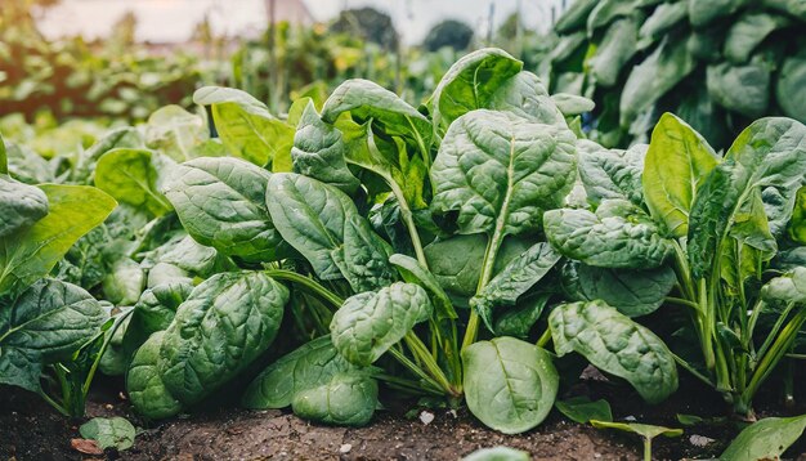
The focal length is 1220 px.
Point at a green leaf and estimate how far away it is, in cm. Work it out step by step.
Position in the image: (502, 171)
Edges: (434, 186), (574, 157)
Size in the image = sqrt((574 - 434)^2 + (186 - 157)^2) = 143 px
Actual size ≈ 9.1 cm
Distance from the camera = focal length * actual size / size in the image = 1220 * 9.1 / 143 = 77.6 cm
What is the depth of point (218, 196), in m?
0.782
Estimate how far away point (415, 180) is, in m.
0.822
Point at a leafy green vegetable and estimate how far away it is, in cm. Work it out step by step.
Position in the image: (219, 332)
Edges: (168, 388), (271, 278)
Size in the image = sqrt((271 - 168)^2 + (388 - 278)^2) = 151 px
Actual size ≈ 9.4 cm
Distance from the camera = focal length * actual size / size in the image = 1220 * 9.4 / 151 = 75.9 cm
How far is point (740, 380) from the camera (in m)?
0.751
